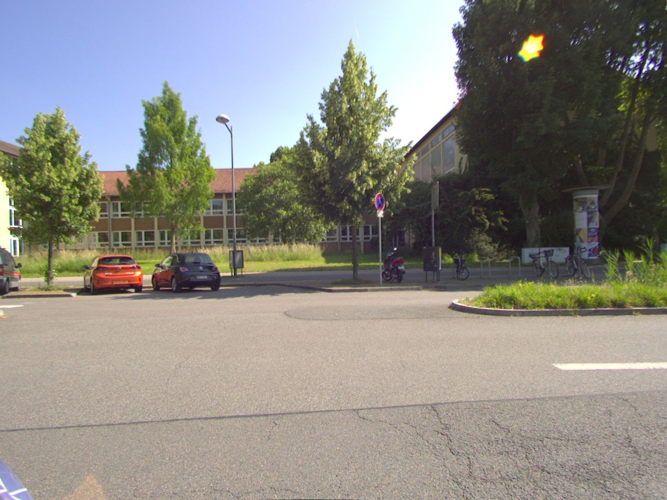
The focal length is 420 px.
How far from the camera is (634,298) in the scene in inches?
313

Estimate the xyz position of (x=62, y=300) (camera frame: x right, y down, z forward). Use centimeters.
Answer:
(-858, 156, 1276)

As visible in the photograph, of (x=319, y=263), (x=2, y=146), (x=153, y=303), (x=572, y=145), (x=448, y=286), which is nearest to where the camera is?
(x=153, y=303)

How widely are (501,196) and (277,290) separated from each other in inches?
821

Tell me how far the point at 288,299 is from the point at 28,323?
19.9 feet

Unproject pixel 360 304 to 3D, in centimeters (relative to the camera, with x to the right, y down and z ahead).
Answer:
(65, 129, 1009)

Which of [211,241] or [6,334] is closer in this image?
[6,334]

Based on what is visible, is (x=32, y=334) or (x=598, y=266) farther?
(x=598, y=266)

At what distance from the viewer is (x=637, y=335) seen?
6.17 metres

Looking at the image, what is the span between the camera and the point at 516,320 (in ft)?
24.0

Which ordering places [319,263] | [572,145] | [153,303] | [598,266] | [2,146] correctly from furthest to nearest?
[2,146], [319,263], [598,266], [572,145], [153,303]

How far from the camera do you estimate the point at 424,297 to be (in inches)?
465

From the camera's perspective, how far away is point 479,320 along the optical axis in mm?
7476

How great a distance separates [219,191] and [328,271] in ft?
109

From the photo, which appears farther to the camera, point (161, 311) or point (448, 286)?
point (448, 286)

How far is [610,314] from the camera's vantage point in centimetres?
777

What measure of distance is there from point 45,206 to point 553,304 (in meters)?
16.8

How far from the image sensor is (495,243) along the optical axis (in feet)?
95.5

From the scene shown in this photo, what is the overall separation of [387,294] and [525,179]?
47.6 feet

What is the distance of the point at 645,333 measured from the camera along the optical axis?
6.40 m

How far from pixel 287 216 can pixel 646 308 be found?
2731 centimetres

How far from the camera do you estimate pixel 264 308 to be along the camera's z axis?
9453 millimetres

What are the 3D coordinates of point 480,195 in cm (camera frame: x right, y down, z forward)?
(1052, -385, 3047)
